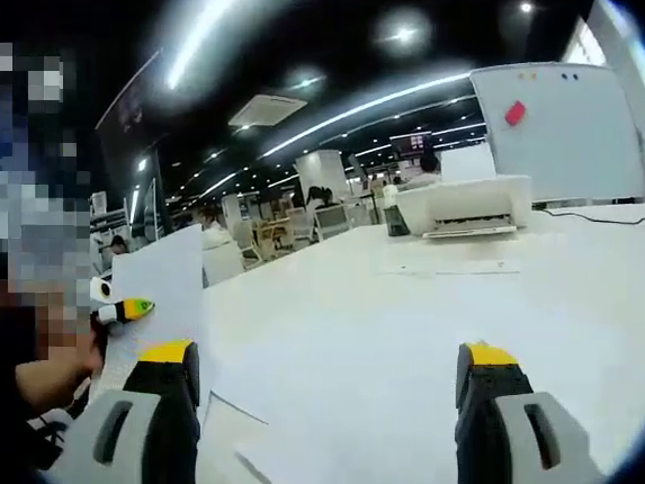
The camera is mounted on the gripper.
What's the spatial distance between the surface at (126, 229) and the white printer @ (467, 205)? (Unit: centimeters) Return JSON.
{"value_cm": 485.0}
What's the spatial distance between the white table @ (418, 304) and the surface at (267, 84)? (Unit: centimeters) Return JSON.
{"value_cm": 331.8}
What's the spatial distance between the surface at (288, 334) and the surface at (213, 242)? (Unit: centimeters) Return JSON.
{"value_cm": 198.2}
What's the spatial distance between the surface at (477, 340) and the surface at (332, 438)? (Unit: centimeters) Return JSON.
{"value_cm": 16.8}
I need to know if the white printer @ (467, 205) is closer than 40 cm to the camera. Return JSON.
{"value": false}
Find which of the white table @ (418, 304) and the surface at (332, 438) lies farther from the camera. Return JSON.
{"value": "white table @ (418, 304)"}
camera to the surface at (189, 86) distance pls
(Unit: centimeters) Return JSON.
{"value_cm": 205.9}
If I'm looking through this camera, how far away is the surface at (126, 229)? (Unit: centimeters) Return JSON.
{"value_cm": 327.0}
